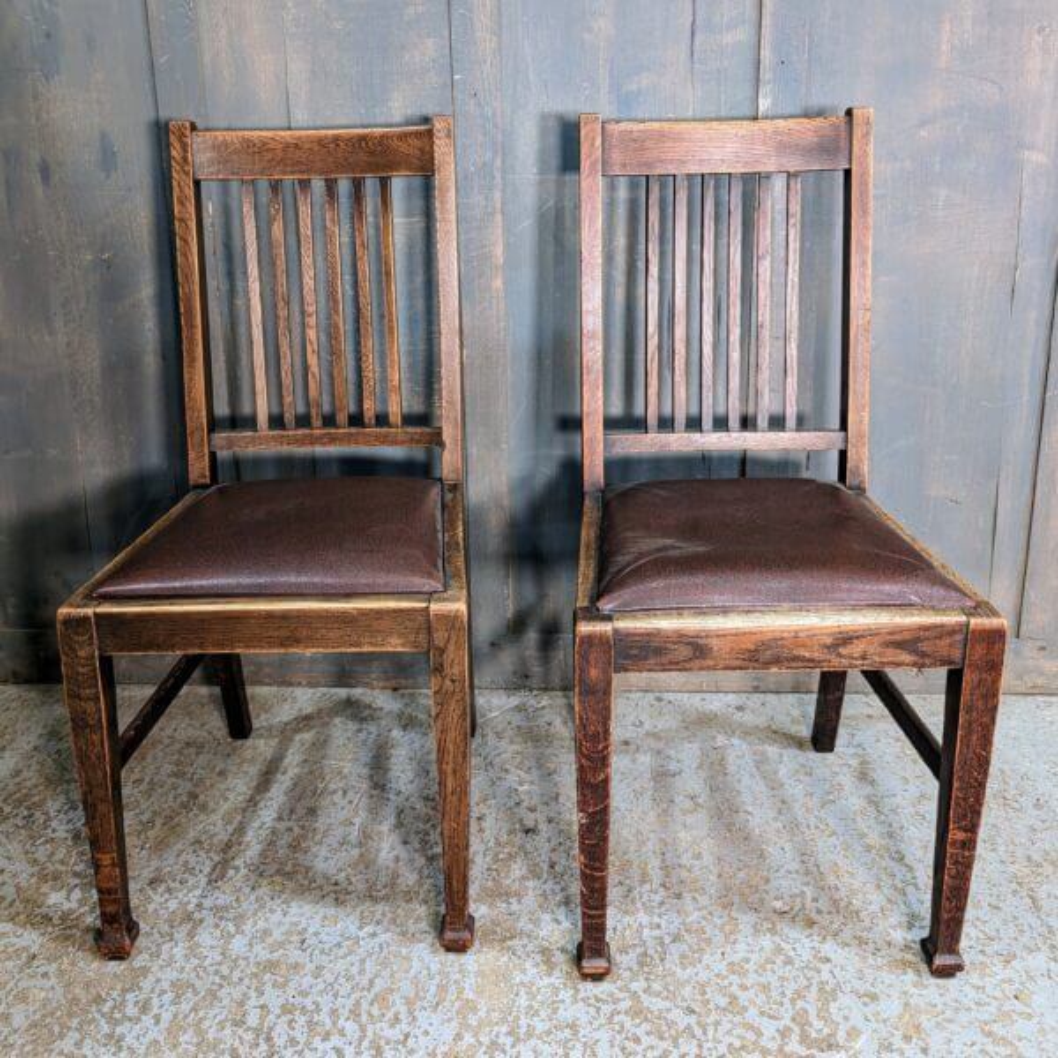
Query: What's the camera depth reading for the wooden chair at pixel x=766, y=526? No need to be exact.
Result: 202 cm
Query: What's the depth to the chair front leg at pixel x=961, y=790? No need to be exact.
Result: 193 cm
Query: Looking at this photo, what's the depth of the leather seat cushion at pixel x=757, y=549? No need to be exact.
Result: 195 cm
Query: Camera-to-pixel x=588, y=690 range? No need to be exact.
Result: 190 cm
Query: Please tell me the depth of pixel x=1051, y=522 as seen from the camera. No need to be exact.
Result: 253 cm
